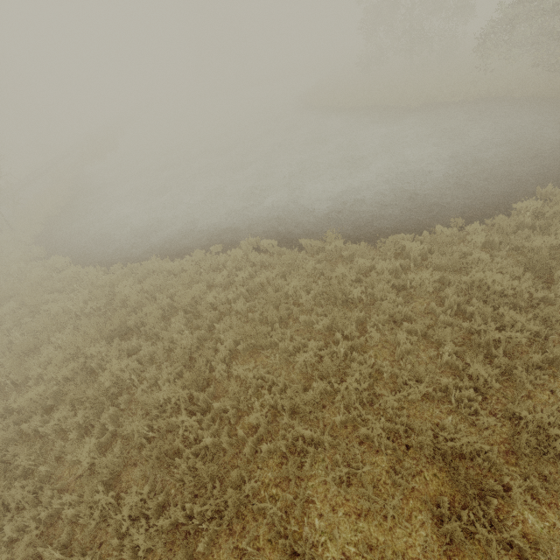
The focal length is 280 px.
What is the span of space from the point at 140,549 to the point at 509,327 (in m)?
6.86

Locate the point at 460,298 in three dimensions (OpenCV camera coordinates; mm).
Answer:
(3786, 394, 5867)

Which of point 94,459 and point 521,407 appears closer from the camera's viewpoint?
point 521,407

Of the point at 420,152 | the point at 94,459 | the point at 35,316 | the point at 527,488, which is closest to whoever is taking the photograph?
the point at 527,488

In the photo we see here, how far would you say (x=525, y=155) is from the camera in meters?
10.5

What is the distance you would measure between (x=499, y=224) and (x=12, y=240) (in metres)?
21.3

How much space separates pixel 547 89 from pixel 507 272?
15642mm

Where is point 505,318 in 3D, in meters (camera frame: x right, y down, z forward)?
(4.11, 0.69, 5.11)

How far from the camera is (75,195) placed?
20.4 meters

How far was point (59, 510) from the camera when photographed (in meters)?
4.68

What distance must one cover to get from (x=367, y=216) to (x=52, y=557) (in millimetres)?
10410

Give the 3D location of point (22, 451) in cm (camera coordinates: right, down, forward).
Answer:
(-480, 320, 521)

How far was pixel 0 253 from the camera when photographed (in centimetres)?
1323

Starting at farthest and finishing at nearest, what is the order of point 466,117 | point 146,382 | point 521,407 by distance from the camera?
point 466,117 → point 146,382 → point 521,407

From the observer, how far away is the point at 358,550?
3.61m

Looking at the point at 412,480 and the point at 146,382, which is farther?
the point at 146,382

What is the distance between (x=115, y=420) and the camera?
576 cm

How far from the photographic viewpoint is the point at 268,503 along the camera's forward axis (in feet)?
12.1

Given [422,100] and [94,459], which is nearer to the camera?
[94,459]

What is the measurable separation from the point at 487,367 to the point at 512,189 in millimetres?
7243

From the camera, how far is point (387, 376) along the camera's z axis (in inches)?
200

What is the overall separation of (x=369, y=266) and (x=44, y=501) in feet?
26.7

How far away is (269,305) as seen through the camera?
22.8ft
